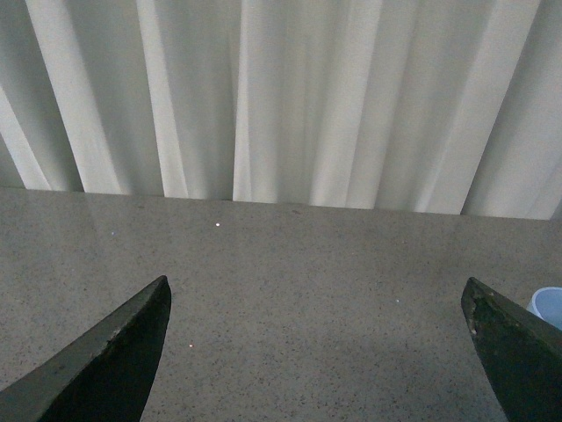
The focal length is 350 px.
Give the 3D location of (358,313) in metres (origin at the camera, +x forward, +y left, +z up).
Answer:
(0.446, -0.100, -0.124)

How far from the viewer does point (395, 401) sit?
349 mm

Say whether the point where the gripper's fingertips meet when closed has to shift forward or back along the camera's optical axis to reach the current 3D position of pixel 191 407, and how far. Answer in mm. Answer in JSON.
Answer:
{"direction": "forward", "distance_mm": 236}

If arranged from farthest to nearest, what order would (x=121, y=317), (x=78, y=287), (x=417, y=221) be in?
(x=417, y=221), (x=78, y=287), (x=121, y=317)

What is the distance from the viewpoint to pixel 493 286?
49.5 centimetres

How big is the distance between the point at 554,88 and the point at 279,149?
0.43m

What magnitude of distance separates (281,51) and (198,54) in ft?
0.43

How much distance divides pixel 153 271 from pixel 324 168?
330mm

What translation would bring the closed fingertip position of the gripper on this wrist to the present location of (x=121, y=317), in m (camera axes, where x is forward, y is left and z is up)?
(-0.023, 0.045, -0.002)

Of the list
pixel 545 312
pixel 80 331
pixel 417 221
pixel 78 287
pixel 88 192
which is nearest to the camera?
pixel 545 312

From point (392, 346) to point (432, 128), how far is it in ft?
1.21

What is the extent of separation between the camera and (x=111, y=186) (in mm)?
667

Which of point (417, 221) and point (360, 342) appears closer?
point (360, 342)

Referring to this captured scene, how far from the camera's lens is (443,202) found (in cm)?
64.4

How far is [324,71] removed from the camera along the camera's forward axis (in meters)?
0.55

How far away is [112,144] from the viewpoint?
2.026 feet

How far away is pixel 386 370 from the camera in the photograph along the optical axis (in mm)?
377

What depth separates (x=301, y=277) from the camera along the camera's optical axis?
0.50 meters

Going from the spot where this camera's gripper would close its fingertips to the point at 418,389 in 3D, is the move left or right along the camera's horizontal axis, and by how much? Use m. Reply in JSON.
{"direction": "right", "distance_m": 0.134}

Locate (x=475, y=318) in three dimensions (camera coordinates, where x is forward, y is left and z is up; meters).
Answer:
(0.093, -0.052, -0.027)

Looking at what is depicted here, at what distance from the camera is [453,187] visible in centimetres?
62.3

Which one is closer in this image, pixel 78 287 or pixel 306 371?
pixel 306 371

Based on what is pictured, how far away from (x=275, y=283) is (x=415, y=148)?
13.64 inches

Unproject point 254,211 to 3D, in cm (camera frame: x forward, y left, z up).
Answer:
(64.7, 4.8, 0.9)

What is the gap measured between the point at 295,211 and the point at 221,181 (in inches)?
6.21

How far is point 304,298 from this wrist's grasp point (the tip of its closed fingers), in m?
0.38
